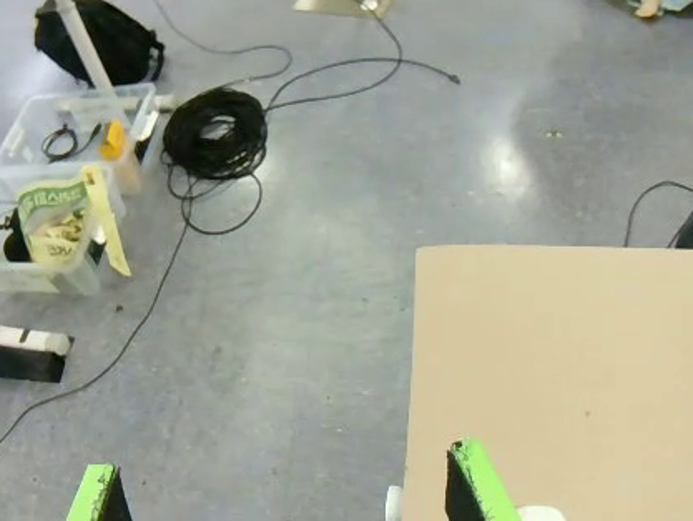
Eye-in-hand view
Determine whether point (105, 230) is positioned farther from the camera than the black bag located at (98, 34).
Nope
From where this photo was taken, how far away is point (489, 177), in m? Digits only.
1.668
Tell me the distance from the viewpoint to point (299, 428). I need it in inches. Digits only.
53.0
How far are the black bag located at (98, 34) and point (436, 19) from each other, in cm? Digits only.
124.7
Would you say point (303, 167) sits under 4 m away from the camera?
Yep
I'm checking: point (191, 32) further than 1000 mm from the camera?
Yep
